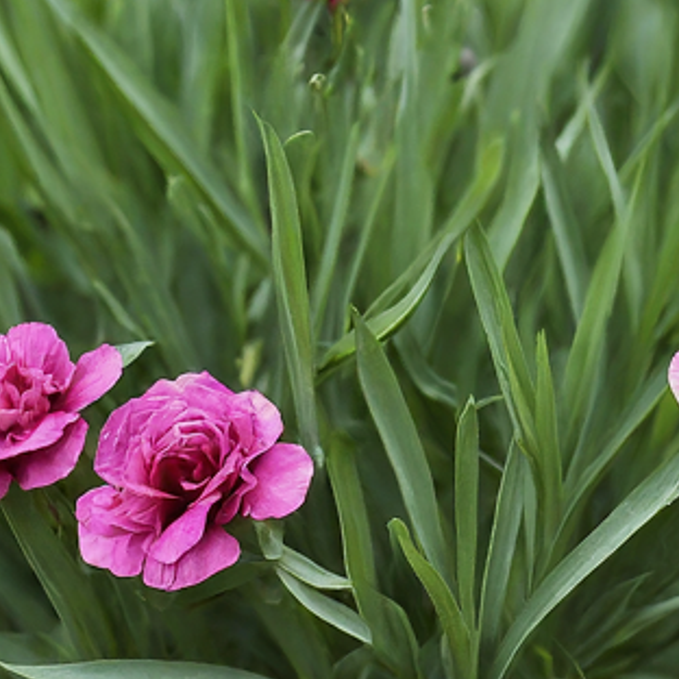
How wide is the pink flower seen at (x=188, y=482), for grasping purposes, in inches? Looks like 2.7 inches.
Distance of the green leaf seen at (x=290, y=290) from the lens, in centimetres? 52.4 centimetres, roughly.
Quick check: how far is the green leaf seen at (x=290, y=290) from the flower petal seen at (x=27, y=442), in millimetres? That's roughly 95 millimetres.
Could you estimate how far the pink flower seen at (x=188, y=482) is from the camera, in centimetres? I'd say 49.0 centimetres.
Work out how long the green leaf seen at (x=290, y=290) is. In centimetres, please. It measures roughly 10.2 centimetres.
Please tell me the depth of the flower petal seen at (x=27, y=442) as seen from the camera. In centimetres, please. It's roughly 49.6 centimetres from the lens.
